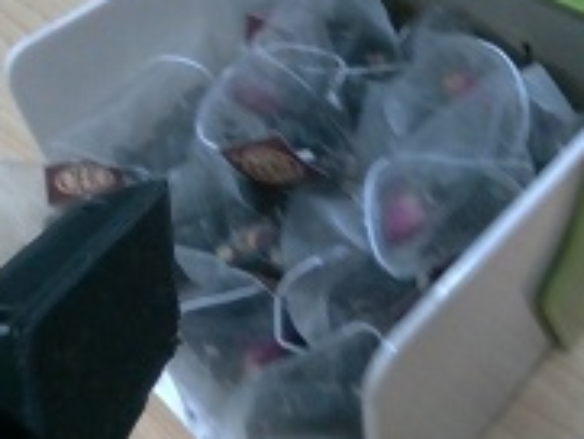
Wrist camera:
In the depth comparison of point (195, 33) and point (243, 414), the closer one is point (243, 414).
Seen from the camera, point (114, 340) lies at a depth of 8.0 cm.
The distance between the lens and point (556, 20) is 18.0 cm.
